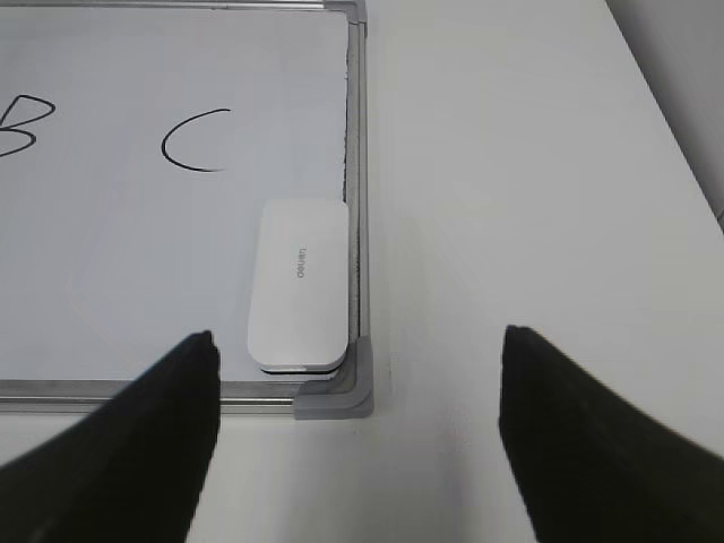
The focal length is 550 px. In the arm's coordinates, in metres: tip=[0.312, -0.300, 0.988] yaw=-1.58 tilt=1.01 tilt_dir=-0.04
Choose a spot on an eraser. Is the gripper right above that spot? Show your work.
Eraser: pixel (299, 285)
Going straight down, the gripper lands at: (335, 517)
Error right in the picture: about -0.025 m
Error up in the picture: about 0.133 m
Picture right, in the arm's axes = (cos(yaw), sin(yaw)) = (cos(-1.58), sin(-1.58)) = (-0.009, -1.000)
Picture up, in the arm's axes = (-sin(yaw), cos(yaw)) = (1.000, -0.009)
Move = error right * picture right + error up * picture up = -0.025 * (-0.009, -1.000) + 0.133 * (1.000, -0.009) = (0.133, 0.024) m
Target = tip + move = (0.312, -0.300) + (0.133, 0.024) = (0.445, -0.276) m
Length of the move = sqrt(0.133^2 + 0.024^2) = 0.135 m
Lined up (within 0.02 m)? 0.135 >= 0.02, so no
